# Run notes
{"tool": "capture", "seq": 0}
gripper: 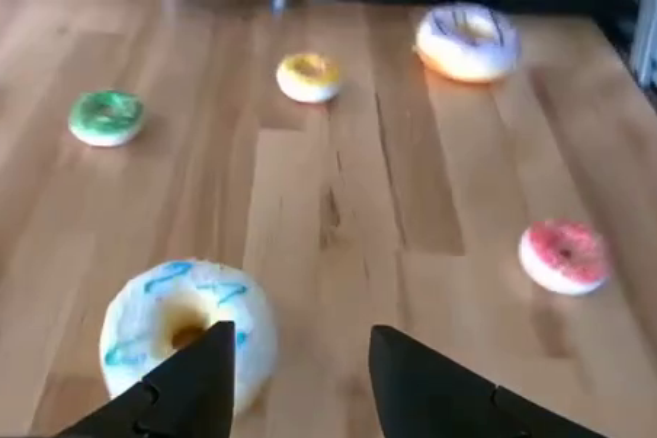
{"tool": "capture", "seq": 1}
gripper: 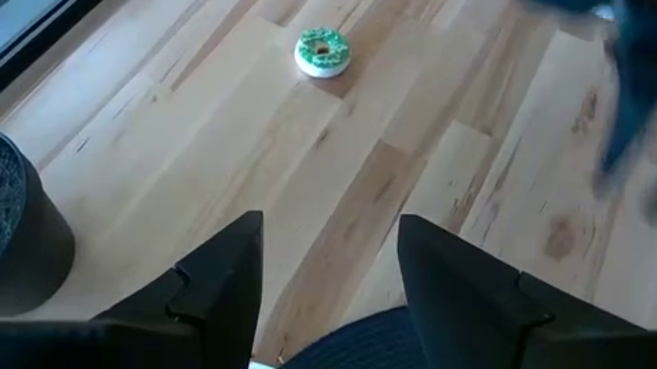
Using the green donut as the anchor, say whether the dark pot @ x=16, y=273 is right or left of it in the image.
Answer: Left
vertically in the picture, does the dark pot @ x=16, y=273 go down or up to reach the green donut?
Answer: Up
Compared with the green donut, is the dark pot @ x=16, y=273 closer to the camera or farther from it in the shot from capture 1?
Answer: Closer
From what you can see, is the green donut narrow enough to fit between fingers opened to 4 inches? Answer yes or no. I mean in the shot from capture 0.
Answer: Yes
